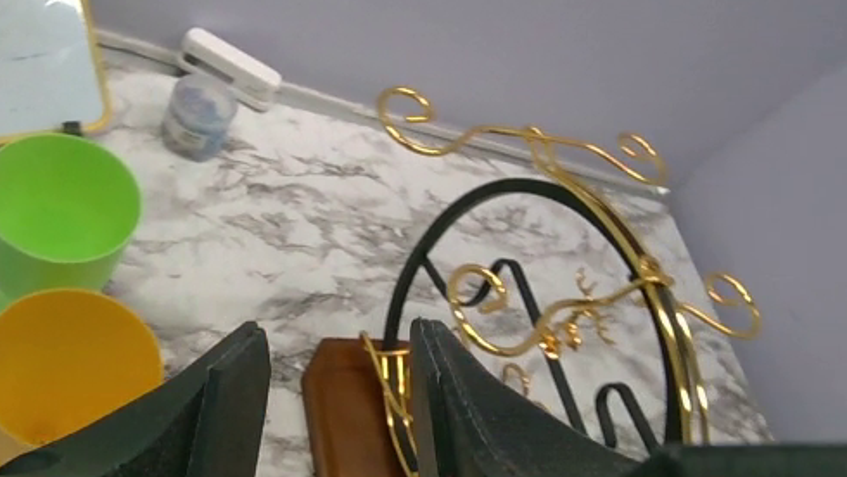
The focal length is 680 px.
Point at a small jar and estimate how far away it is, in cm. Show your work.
Pixel: (201, 109)
Opposite edges: (181, 156), (214, 79)
Size in the image = √((214 - 181)² + (156 - 79)²) = 84 px
True size ≈ 7.5 cm
Depth = focal length × true size / size in the image = 680 × 7.5 / 84 = 60.7 cm
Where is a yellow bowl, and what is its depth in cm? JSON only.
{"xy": [66, 356], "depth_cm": 35.2}
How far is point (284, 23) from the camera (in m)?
0.69
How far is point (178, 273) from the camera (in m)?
0.56
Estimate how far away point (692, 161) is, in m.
1.01
